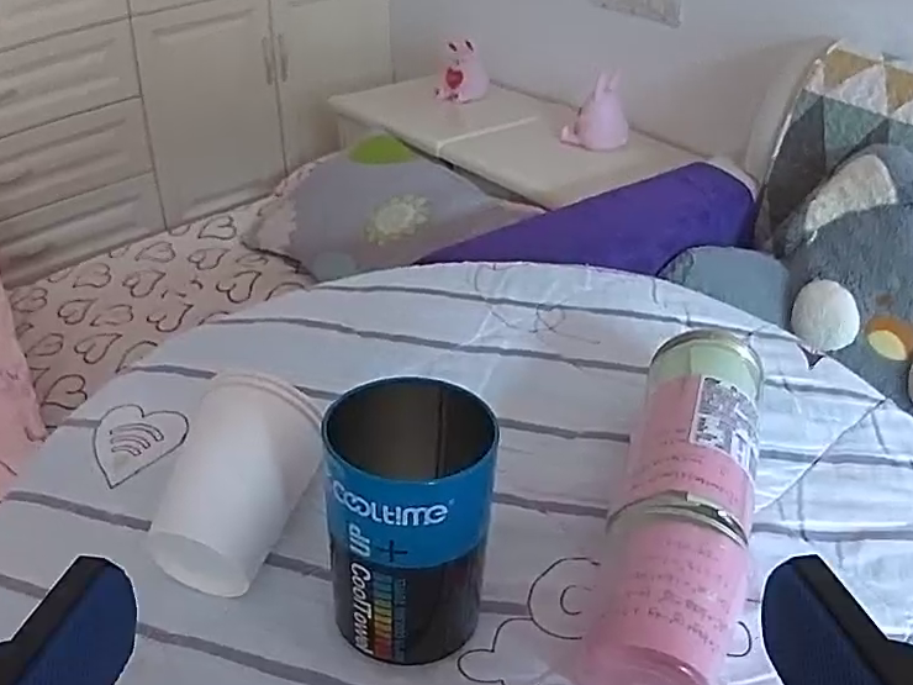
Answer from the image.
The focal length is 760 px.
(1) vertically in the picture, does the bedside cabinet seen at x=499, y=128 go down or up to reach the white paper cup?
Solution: down
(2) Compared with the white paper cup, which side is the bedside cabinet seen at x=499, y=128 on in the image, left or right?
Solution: right
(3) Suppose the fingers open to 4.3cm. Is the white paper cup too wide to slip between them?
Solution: yes
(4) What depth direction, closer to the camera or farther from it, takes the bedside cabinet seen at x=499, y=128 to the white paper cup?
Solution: closer
